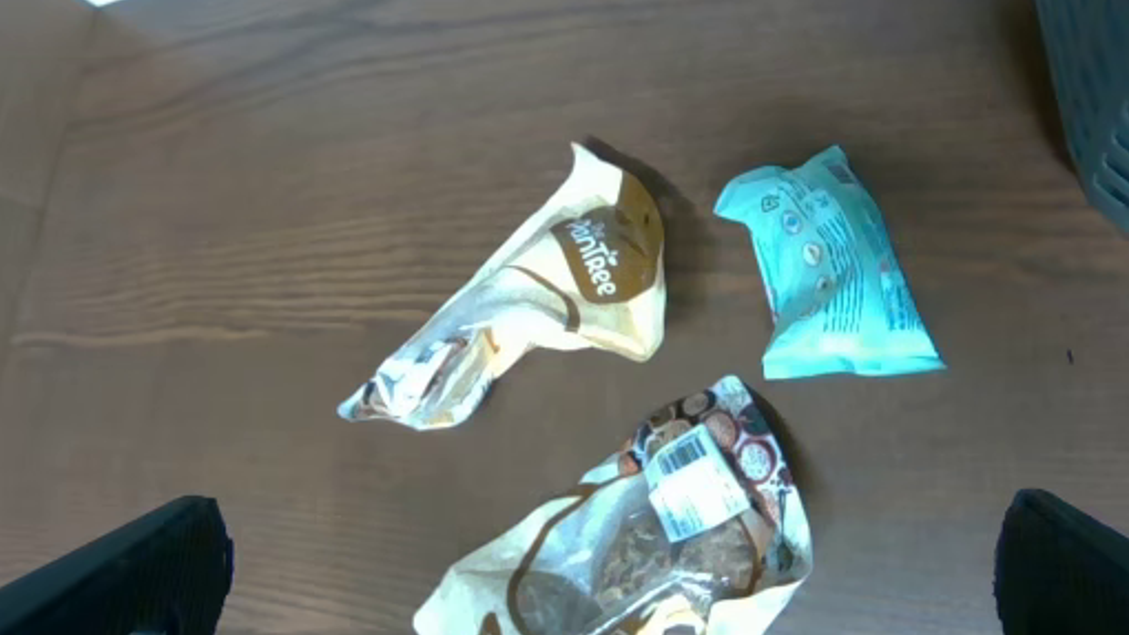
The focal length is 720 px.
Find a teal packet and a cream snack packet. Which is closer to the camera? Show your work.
Teal packet: pixel (851, 328), depth ≈ 32.7 cm
Cream snack packet: pixel (565, 293), depth ≈ 37.3 cm
Depths: 32.7 < 37.3
Closer to the camera: teal packet
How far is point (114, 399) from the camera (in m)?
0.548
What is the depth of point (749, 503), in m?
0.325
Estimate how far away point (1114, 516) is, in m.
0.301
